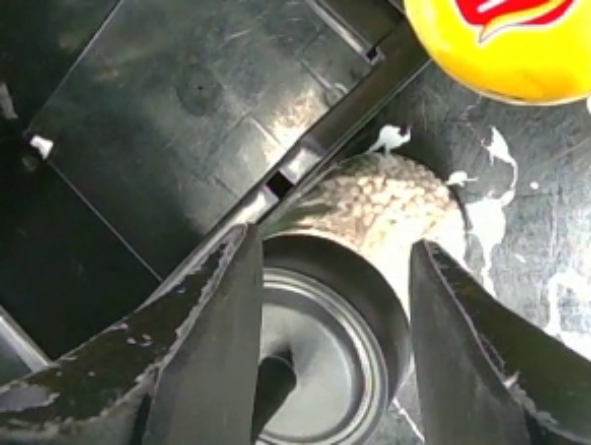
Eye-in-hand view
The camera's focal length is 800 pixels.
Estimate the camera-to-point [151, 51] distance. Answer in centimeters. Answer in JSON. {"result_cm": 32.5}
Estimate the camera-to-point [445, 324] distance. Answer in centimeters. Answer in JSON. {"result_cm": 10.2}
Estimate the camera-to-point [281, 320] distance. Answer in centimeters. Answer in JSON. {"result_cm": 21.7}
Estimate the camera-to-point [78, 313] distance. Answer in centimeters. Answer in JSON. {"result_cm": 33.0}
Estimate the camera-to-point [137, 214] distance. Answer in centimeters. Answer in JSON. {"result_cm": 35.3}
